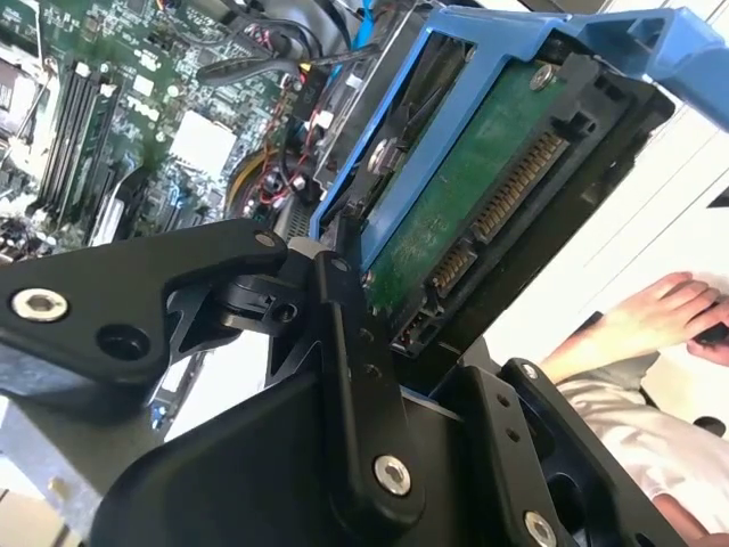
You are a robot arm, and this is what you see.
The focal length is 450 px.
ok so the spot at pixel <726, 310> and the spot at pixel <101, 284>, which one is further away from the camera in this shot the spot at pixel <726, 310>
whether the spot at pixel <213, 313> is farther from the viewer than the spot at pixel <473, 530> yes
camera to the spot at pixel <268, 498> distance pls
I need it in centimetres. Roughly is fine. 6 cm
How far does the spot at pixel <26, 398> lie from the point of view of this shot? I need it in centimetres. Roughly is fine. 6 cm
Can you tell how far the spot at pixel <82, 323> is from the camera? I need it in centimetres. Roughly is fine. 7 cm
